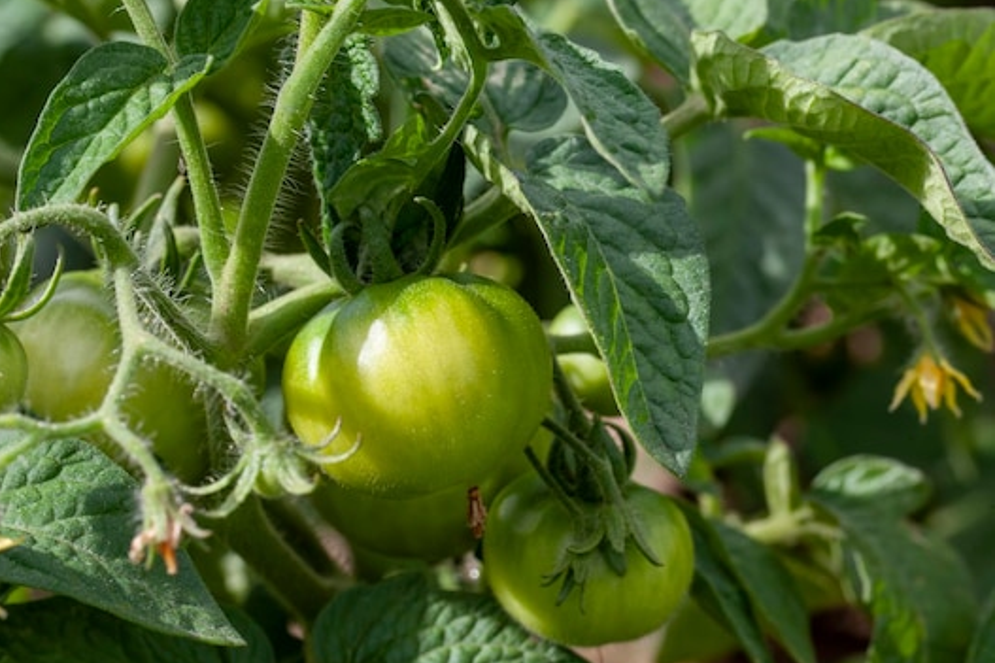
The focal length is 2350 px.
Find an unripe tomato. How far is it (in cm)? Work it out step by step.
Pixel: (418, 384)
Opposite edges: (286, 412), (550, 356)
Apparent size = sqrt((550 - 286)^2 + (412 - 356)^2) = 270 px
True size ≈ 5.8 cm
Depth = focal length * true size / apparent size = 2350 * 5.8 / 270 = 50.5 cm
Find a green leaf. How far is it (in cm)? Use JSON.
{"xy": [68, 662], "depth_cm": 55.1}
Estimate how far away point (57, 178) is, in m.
0.487
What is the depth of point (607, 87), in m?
0.506
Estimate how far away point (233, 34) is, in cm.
50.3
